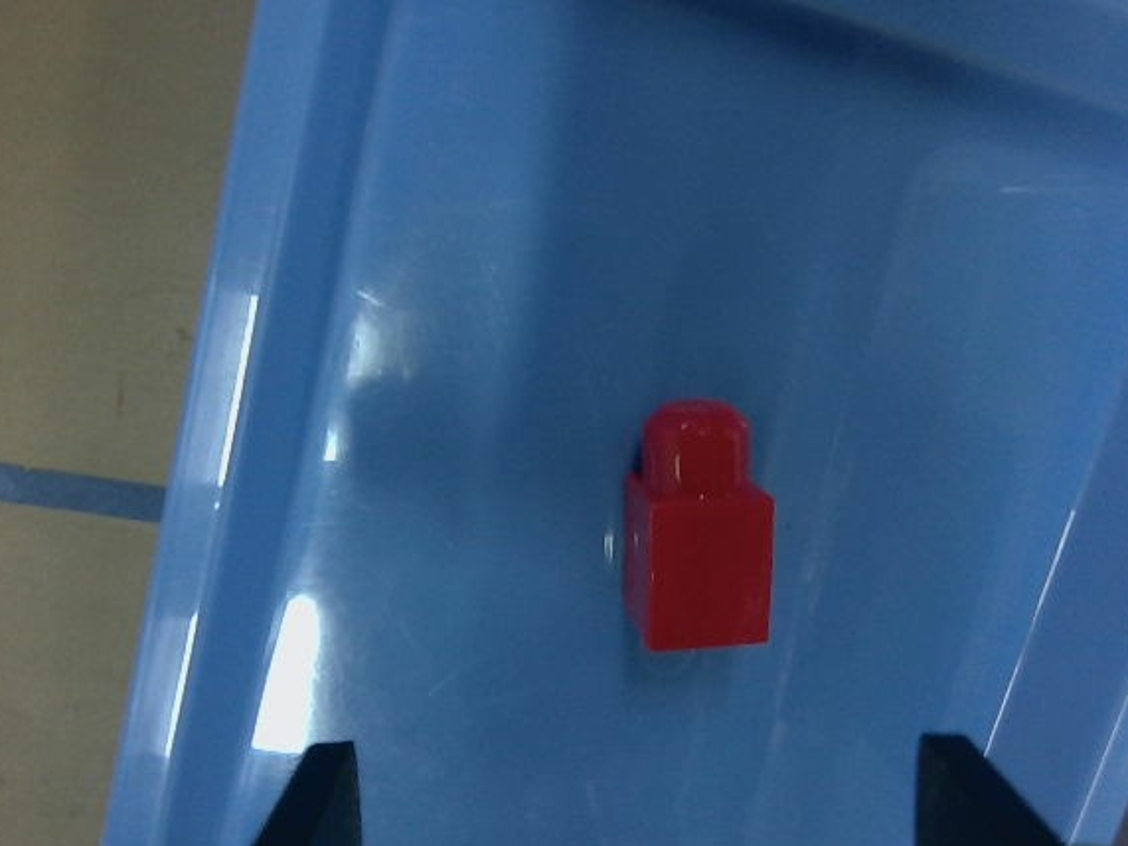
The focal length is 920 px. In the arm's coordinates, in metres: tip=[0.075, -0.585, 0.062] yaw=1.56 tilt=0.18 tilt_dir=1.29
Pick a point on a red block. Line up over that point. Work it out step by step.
Red block: pixel (698, 516)
Going straight down, the gripper lands at: (563, 619)
Gap right in the image ≈ 0.028 m
Gap up in the image ≈ 0.030 m
Image right, in the arm's axes = (cos(yaw), sin(yaw)) = (cos(1.56), sin(1.56)) = (0.011, 1.000)
Image up, in the arm's axes = (-sin(yaw), cos(yaw)) = (-1.000, 0.011)
Move = gap right × image right + gap up × image up = 0.028 × (0.011, 1.000) + 0.030 × (-1.000, 0.011) = (-0.030, 0.028) m
Goal = tip + move = (0.075, -0.585) + (-0.030, 0.028) = (0.045, -0.557) m
Length of the move = √((-0.030)² + 0.028²) = 0.041 m
Lined up before the move (within 0.02 m)? 0.041 ≥ 0.02, so no
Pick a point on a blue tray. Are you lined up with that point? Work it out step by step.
Blue tray: pixel (860, 198)
Going straight down, the gripper lands at: (563, 619)
Gap right in the image ≈ 0.074 m
Gap up in the image ≈ 0.101 m
Image right, in the arm's axes = (cos(yaw), sin(yaw)) = (cos(1.56), sin(1.56)) = (0.011, 1.000)
Image up, in the arm's axes = (-sin(yaw), cos(yaw)) = (-1.000, 0.011)
Move = gap right × image right + gap up × image up = 0.074 × (0.011, 1.000) + 0.101 × (-1.000, 0.011) = (-0.100, 0.075) m
Goal = tip + move = (0.075, -0.585) + (-0.100, 0.075) = (-0.025, -0.510) m
Length of the move = √((-0.100)² + 0.075²) = 0.125 m
Lined up (within 0.02 m)? 0.125 ≥ 0.02, so no
